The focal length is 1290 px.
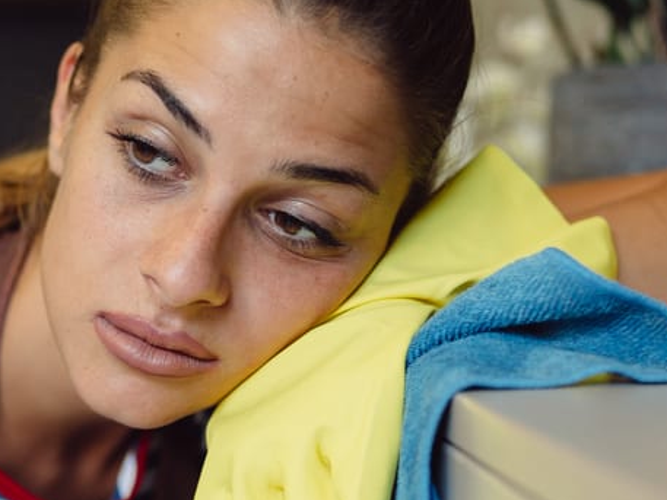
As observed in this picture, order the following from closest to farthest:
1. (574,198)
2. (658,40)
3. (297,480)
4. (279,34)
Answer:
(297,480) → (279,34) → (574,198) → (658,40)

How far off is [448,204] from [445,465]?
0.24m

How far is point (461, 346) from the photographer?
511mm

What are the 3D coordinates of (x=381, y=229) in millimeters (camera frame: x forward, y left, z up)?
(656, -23, 10)

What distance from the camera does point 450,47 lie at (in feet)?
2.20

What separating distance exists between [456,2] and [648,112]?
0.94ft

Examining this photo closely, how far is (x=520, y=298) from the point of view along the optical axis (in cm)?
51

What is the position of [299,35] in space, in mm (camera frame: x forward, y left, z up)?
(603, 16, 100)

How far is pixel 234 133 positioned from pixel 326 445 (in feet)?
0.52

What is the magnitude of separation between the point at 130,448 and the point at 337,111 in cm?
32

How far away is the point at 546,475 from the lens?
0.38 m

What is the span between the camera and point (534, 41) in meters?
1.32

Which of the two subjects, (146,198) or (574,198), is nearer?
(146,198)

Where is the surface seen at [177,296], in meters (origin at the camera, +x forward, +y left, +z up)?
(0.58, 0.07, -0.02)

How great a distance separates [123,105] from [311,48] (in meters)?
0.10

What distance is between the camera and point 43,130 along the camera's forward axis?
1.02m

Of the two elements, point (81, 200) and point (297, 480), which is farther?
point (81, 200)

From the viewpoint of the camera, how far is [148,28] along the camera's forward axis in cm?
65

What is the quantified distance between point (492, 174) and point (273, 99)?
0.53ft

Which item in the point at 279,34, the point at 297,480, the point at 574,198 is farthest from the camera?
the point at 574,198

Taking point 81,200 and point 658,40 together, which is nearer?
point 81,200

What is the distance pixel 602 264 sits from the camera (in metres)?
0.63

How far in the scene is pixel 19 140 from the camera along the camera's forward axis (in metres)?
2.23
